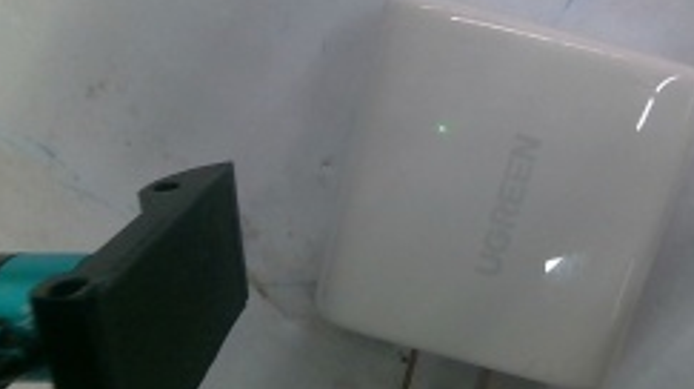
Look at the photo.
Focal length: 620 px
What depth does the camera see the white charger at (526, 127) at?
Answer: Measured from the camera, the white charger at (526, 127) is 8 cm away.
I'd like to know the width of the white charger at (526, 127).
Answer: The estimated width of the white charger at (526, 127) is 4 cm.
